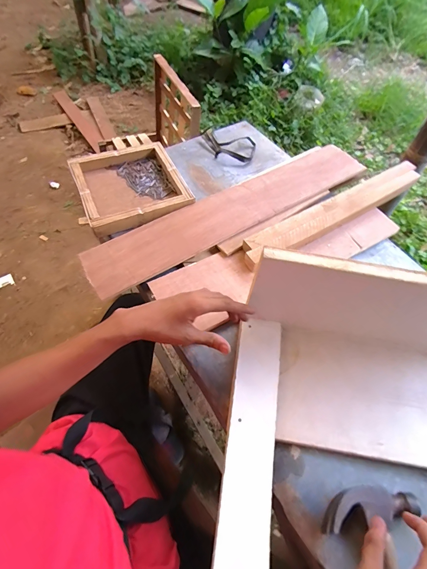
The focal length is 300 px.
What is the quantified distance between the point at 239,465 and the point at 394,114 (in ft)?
8.348

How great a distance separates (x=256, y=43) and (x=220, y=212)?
6.164 ft

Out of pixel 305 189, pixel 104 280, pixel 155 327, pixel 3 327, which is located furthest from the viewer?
pixel 3 327

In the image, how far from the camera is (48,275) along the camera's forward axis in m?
1.297

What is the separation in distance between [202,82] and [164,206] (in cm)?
192.0

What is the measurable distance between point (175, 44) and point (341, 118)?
1.280 metres

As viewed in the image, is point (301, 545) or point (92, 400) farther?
point (92, 400)

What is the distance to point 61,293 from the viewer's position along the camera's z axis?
4.137ft

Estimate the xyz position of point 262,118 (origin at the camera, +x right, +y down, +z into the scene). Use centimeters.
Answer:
(30.7, -104.0, 187.6)

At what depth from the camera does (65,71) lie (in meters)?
2.195

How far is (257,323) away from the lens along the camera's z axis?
1.670ft

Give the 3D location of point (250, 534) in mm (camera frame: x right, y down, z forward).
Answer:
(43, 297, 355)

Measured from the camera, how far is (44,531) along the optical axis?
234 millimetres

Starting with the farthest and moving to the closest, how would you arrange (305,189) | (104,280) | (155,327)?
(305,189) → (104,280) → (155,327)

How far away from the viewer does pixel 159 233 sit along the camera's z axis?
2.037ft

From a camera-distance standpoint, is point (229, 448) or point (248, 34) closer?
point (229, 448)

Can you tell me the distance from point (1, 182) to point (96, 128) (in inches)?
26.36

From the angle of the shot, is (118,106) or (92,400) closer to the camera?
(92,400)

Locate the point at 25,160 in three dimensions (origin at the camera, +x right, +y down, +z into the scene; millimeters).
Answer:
(-1109, -733, 1761)

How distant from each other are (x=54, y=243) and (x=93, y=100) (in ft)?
3.901

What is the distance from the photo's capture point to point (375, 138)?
210.6cm

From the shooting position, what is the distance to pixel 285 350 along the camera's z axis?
0.498m

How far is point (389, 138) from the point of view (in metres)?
2.124
